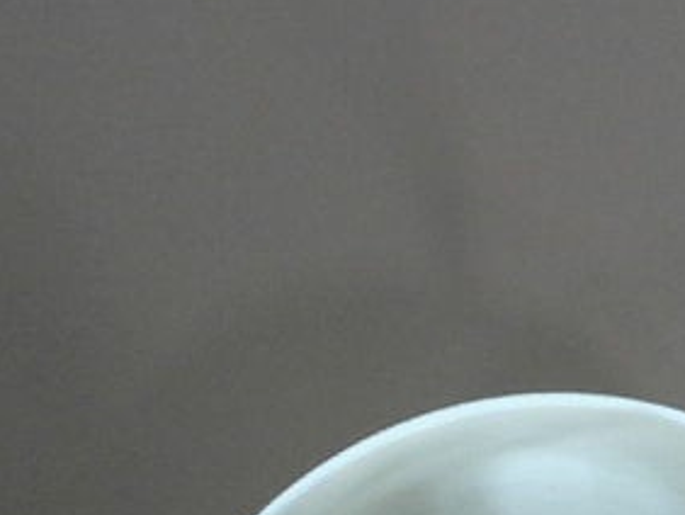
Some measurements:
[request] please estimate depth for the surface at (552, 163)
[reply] About 20.7 centimetres
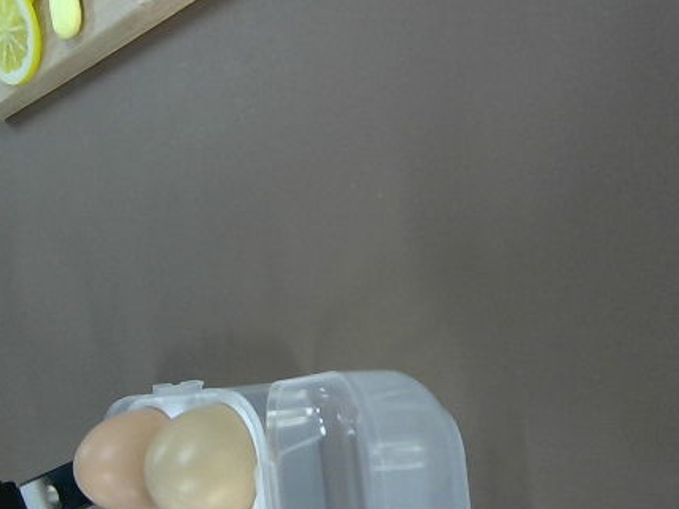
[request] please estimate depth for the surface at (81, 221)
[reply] About 40.5 centimetres
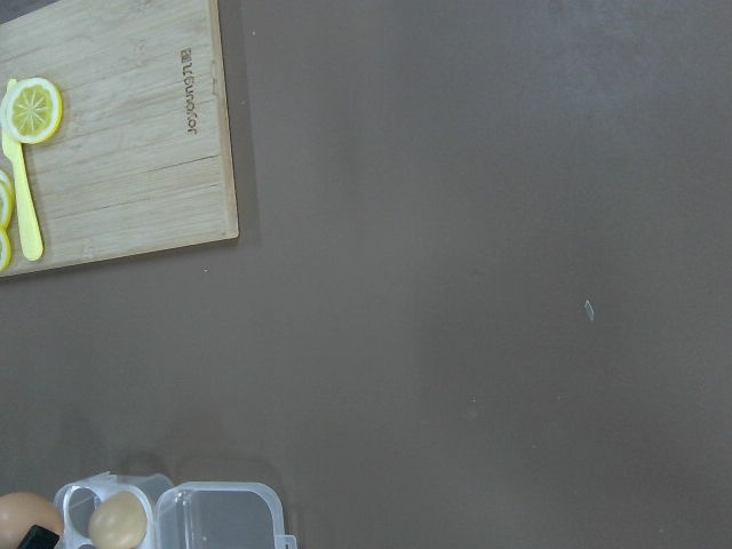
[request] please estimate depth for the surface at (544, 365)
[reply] About 34.5 centimetres
